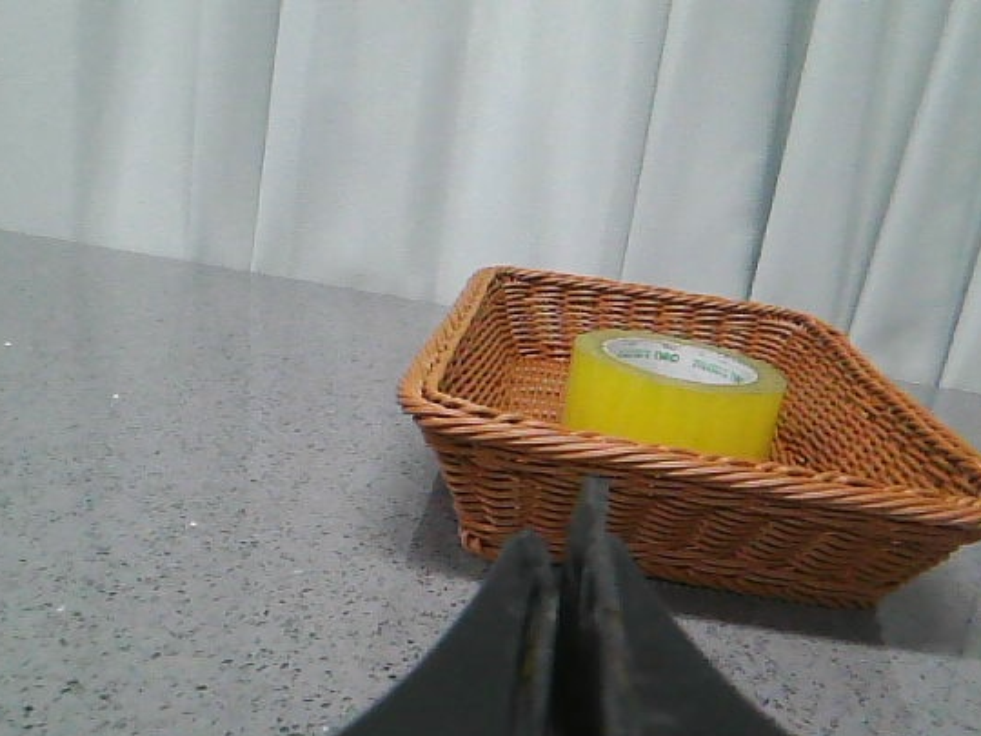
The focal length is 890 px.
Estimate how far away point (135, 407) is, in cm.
44.7
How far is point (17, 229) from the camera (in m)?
0.759
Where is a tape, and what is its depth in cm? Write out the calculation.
Pixel: (640, 386)
Opposite edges: (570, 373), (777, 411)
Apparent size = sqrt((777 - 570)^2 + (411 - 373)^2) = 210 px
True size: about 10.5 cm
Depth = focal length * true size / apparent size = 890 * 10.5 / 210 = 44.5 cm
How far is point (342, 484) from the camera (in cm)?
40.2
